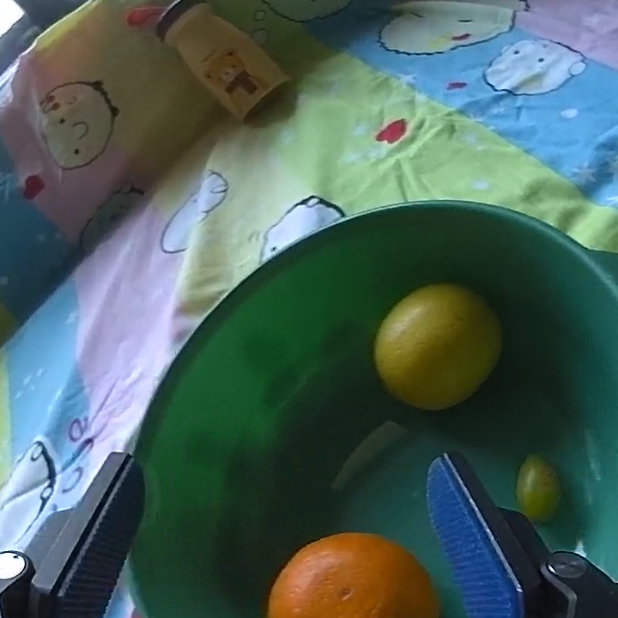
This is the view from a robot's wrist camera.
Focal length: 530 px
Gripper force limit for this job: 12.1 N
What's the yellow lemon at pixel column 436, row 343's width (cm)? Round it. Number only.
6
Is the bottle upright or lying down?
Lying down
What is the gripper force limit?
12.1 N
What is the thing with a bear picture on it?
It is a small yellowish bottle with a dark cap.
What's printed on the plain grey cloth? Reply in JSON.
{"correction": "The cloth isn't plain grey; it is multicoloured", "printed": "cartoon characters, hearts and stars"}
